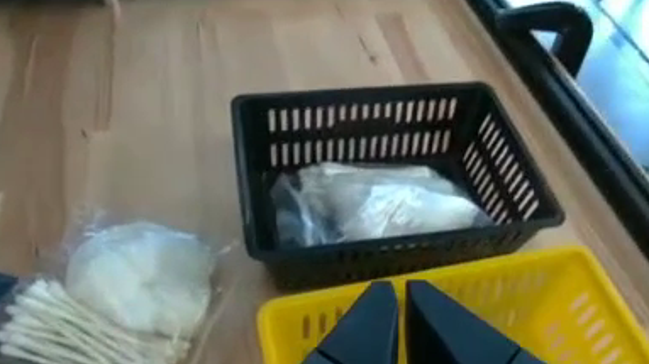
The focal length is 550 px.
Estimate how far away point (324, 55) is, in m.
0.43
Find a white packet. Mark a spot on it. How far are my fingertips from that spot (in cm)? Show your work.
Where the fingertips would meet: at (408, 297), depth ≈ 10.9 cm
White packet: at (370, 205), depth ≈ 26.9 cm
Ahead = object depth − fingertip depth = 26.9 − 10.9 = 16.0 cm
Right of the fingertips ≈ -0.3 cm
Down from the fingertips ≈ -1.8 cm
Straight-line distance = √(ahead² + right² + down²) = √(16.0² + (-0.3)² + (-1.8)²) = 16.1 cm
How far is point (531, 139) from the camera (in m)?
0.39
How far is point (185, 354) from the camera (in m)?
0.25
